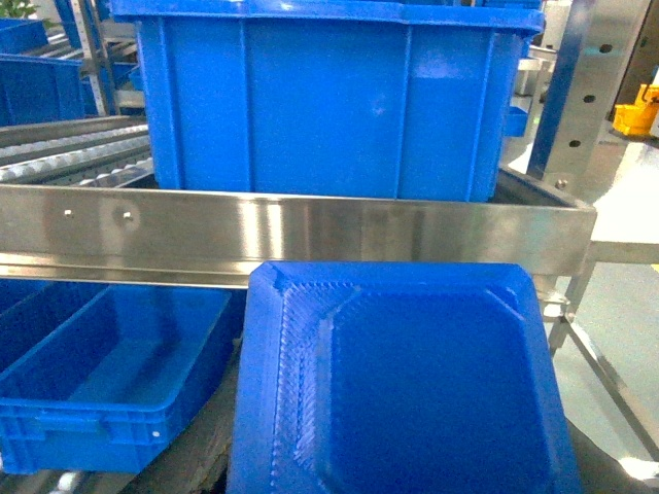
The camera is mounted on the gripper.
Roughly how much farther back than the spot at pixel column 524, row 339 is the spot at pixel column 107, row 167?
71.7 cm
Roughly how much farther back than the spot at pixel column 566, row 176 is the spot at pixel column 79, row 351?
42.2 cm
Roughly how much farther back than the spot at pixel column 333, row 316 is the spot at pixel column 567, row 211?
30.9 cm
